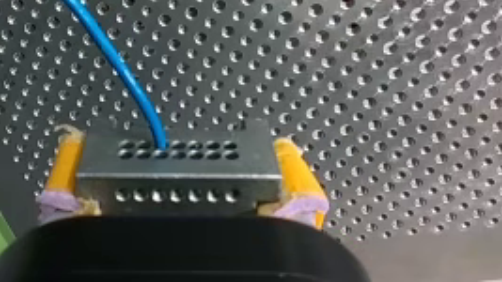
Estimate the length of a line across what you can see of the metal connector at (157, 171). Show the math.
Actual size ≈ 4.0 cm
Opposite edges: (77, 173), (279, 170)
Size in pixels = √((279 − 77)² + (173 − 170)²) = 202 px
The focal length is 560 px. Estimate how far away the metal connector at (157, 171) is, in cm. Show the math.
Depth = focal length × actual size ÷ size in pixels = 560 × 4.0 ÷ 202 = 11.1 cm
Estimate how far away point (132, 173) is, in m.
0.111
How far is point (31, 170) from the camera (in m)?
0.490
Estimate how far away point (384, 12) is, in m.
0.367
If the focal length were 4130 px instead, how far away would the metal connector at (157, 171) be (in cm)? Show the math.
Depth = focal length × actual size ÷ size in pixels = 4130 × 4.0 ÷ 202 = 81.8 cm
